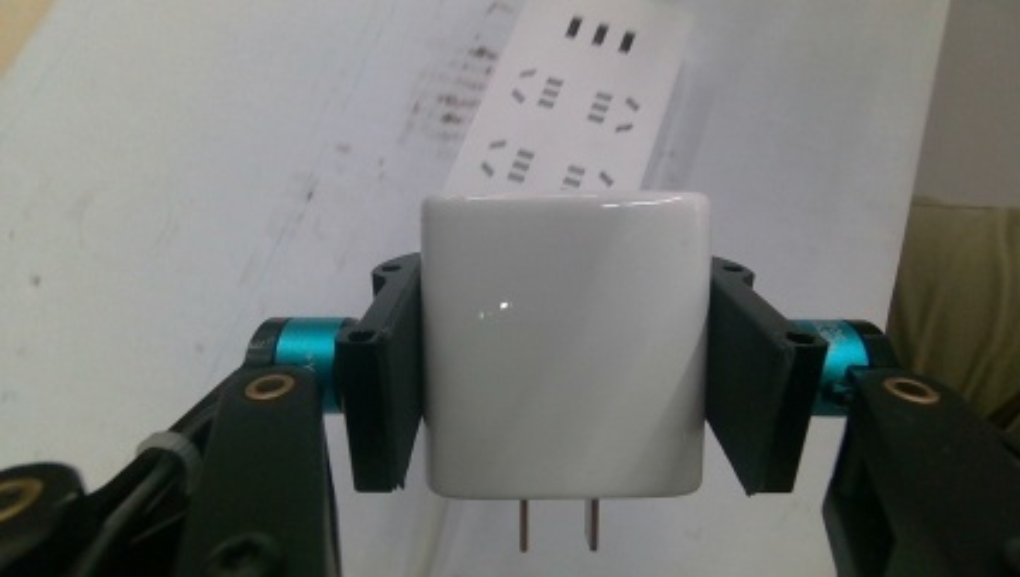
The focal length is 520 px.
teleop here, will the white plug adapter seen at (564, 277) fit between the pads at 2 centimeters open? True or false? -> false
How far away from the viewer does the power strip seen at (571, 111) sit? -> 25.0 centimeters
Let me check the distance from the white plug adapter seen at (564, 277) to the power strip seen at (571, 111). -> 18.3 centimeters
